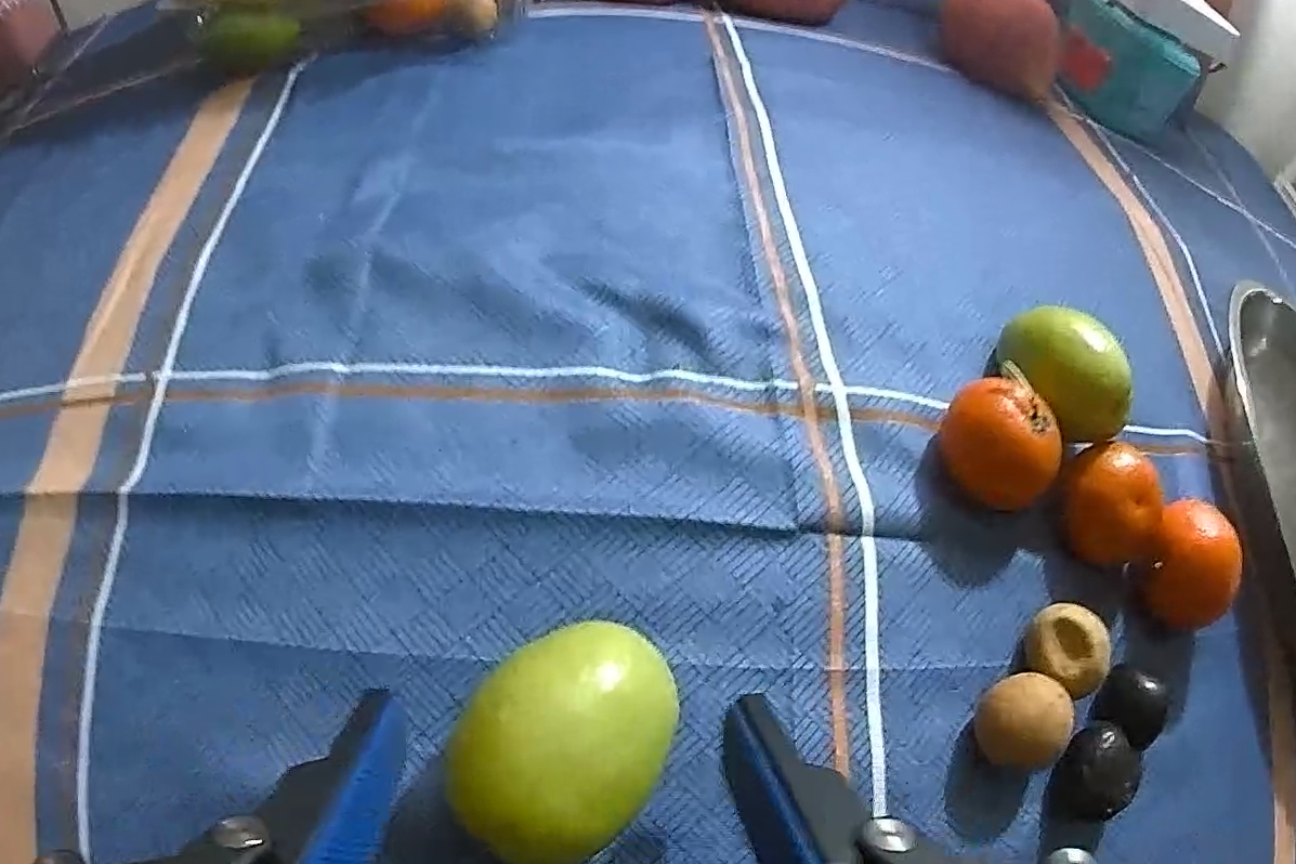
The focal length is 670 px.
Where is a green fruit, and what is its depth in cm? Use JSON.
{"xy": [560, 740], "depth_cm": 10.7}
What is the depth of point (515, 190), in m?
0.199
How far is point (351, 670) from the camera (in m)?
0.145
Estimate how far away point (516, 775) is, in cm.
10.5
